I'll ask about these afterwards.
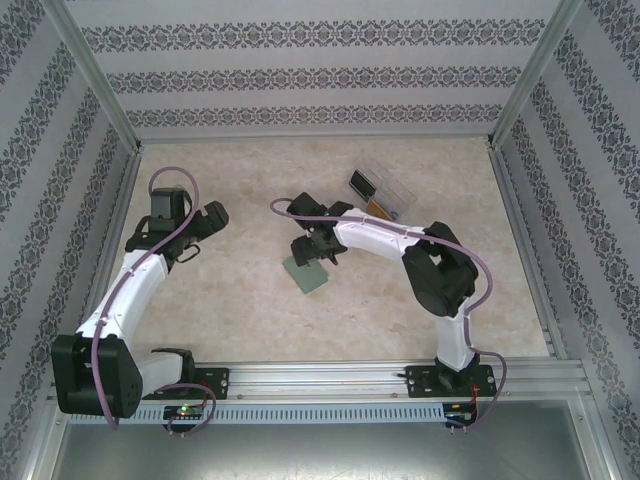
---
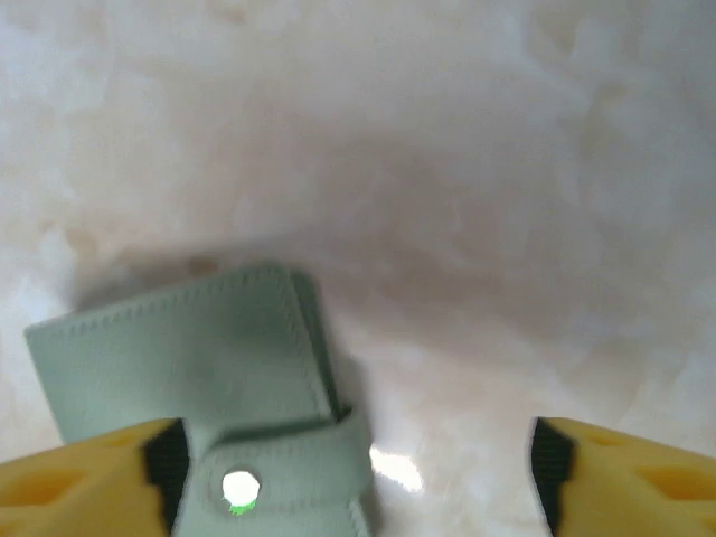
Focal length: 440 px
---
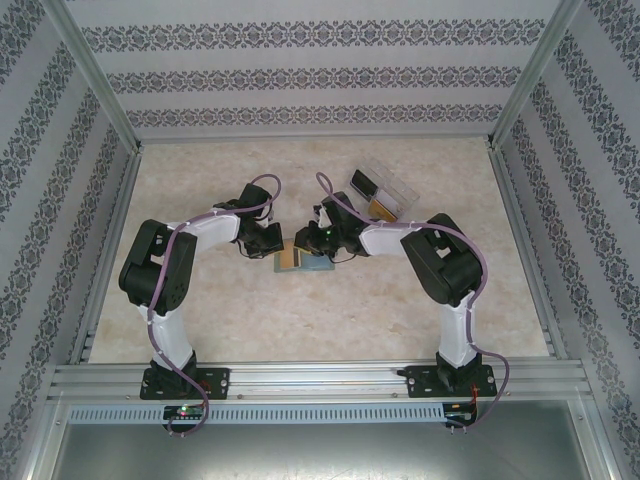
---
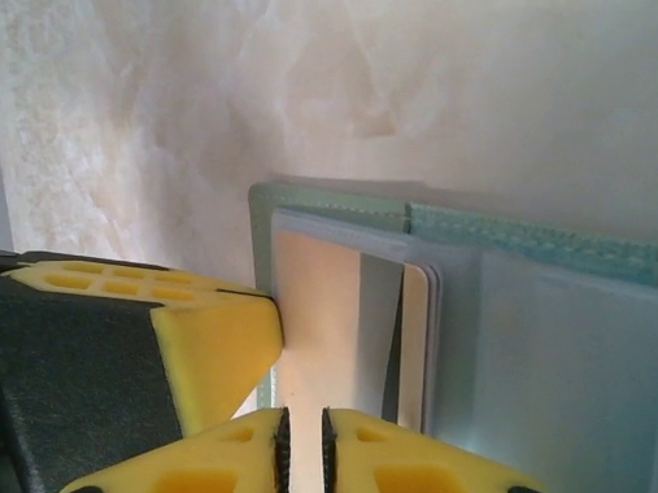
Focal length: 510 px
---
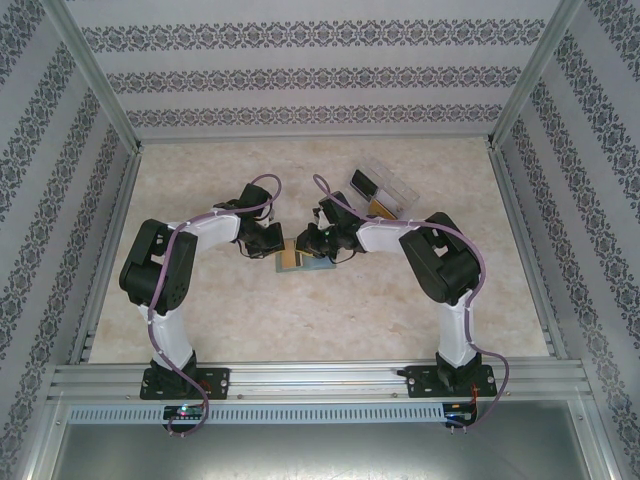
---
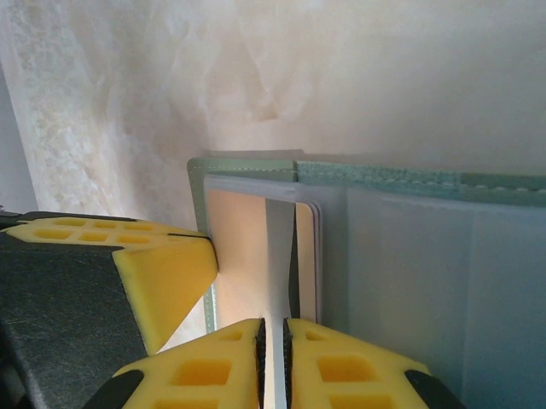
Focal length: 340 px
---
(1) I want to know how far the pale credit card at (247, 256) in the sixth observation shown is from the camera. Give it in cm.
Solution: 11.2 centimetres
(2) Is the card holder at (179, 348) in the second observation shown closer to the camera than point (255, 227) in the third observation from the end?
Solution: yes
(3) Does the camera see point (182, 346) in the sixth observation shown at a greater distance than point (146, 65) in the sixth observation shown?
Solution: no
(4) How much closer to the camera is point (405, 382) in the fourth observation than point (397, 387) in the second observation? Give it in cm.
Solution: 2.1 centimetres
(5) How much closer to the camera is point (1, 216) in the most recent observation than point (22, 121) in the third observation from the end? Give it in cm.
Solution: 24.3 centimetres
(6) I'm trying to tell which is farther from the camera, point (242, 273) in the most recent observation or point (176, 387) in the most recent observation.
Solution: point (242, 273) in the most recent observation
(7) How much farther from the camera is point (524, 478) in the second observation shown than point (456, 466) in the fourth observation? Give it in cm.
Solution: 6.3 centimetres
